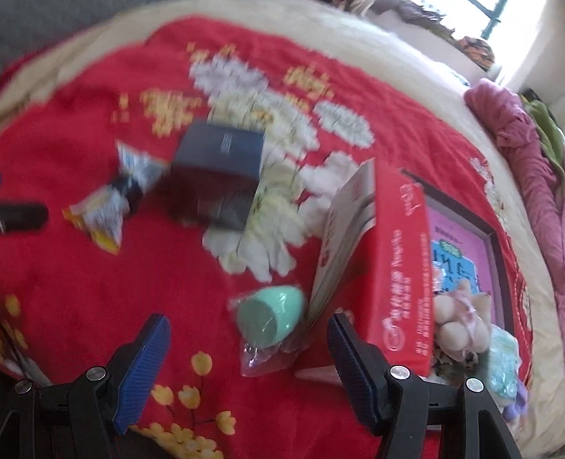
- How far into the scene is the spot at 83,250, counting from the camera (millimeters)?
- 193 mm
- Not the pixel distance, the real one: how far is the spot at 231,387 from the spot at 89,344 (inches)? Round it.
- 4 in
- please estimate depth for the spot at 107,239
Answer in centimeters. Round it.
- 21 cm
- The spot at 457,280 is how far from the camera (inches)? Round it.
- 12 in
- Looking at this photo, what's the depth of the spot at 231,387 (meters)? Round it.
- 0.17 m
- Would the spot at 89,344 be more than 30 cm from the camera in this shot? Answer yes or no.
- no
